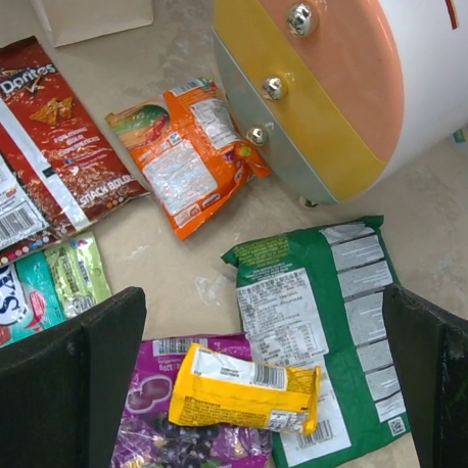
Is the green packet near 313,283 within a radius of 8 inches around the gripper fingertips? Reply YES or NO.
NO
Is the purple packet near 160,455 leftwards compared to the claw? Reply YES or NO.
YES
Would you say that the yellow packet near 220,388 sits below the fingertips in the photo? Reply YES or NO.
YES
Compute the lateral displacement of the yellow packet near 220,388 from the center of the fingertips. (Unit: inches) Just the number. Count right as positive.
-1.4
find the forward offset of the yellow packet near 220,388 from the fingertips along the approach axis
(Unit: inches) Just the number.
1.4
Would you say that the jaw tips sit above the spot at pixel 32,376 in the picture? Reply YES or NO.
YES
